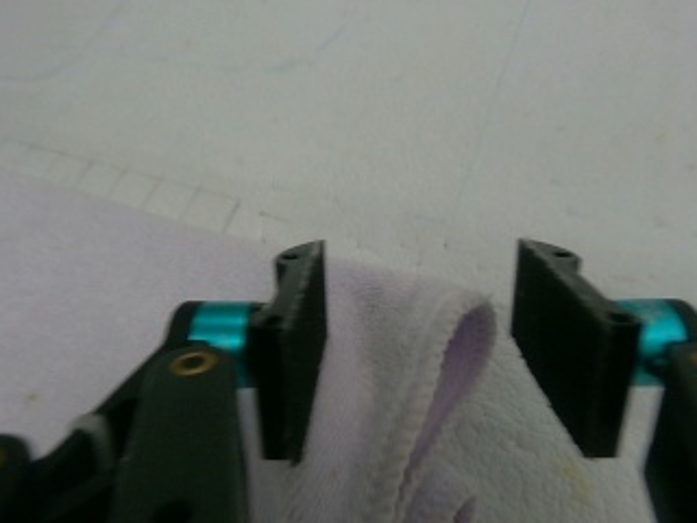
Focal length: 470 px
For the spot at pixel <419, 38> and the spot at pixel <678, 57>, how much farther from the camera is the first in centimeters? Roughly 3.2cm.
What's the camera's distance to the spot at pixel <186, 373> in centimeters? Roughly 6.7cm.
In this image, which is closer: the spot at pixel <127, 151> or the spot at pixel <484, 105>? The spot at pixel <484, 105>.
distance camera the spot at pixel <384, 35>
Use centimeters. Roughly 19.2cm.
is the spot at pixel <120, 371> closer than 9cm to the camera No.
